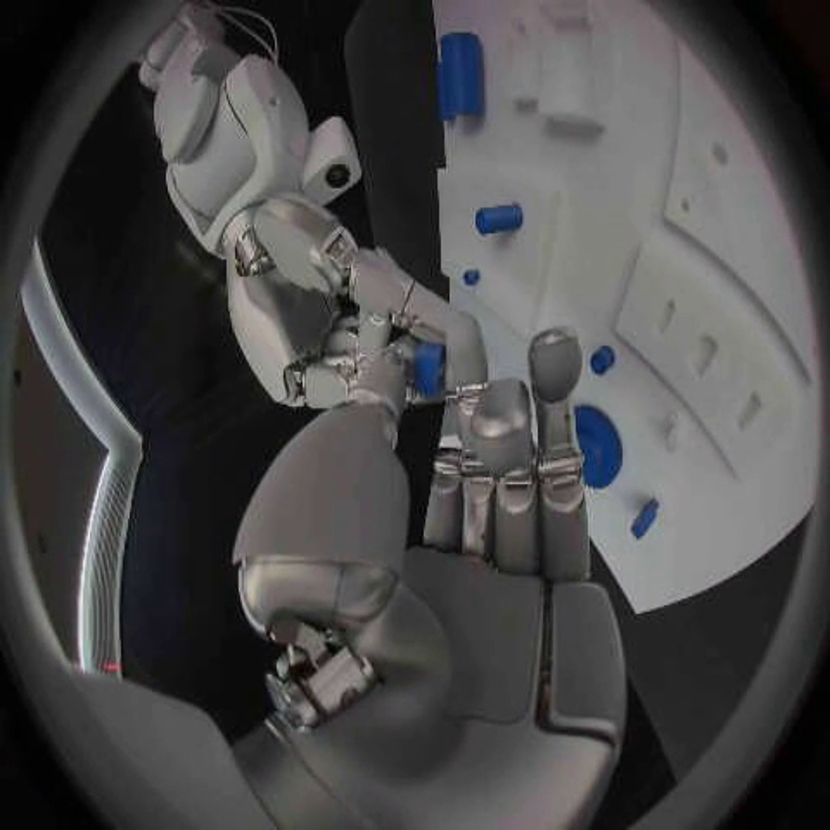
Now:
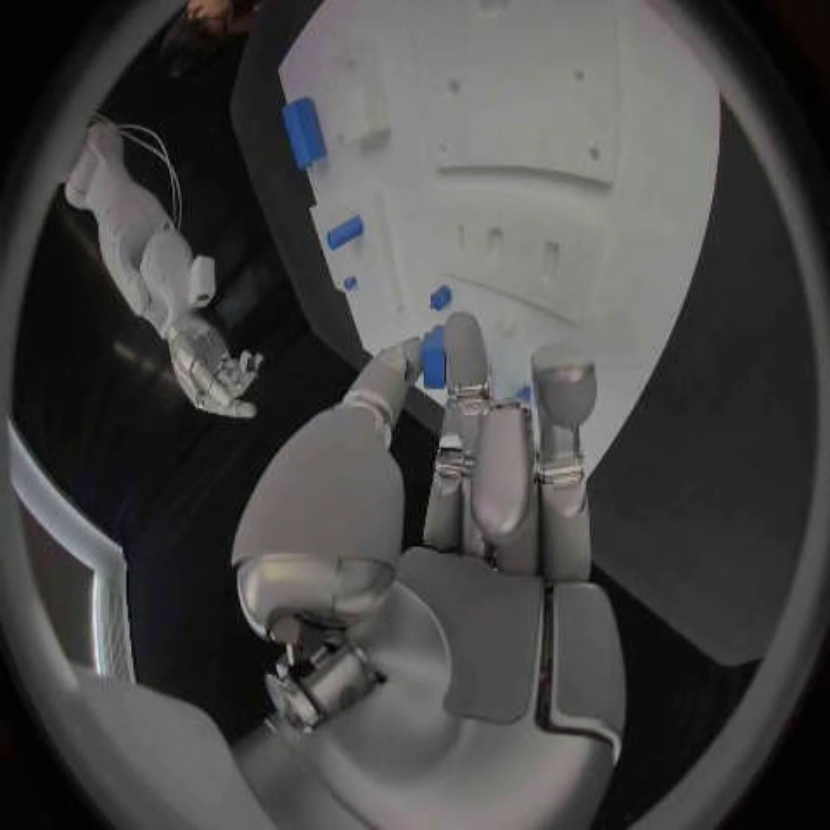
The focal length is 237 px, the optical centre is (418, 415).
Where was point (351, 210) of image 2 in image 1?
[507, 194]
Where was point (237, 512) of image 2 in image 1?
[265, 454]
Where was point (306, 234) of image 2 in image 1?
[416, 199]
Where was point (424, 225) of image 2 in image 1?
[614, 269]
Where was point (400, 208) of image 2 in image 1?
[584, 228]
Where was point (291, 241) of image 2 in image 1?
[391, 200]
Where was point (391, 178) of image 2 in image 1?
[585, 187]
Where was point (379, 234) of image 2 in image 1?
[541, 244]
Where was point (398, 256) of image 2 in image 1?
[555, 282]
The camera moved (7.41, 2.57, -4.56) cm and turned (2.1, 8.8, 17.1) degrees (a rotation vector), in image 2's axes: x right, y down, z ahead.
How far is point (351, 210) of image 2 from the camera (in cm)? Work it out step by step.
In image 1: (507, 194)
Lens distortion: too large to triangulate
Depth by eye: about 20.3 cm
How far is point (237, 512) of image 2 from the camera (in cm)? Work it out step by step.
In image 1: (265, 454)
Lens distortion: too large to triangulate
Depth by eye: about 74.7 cm
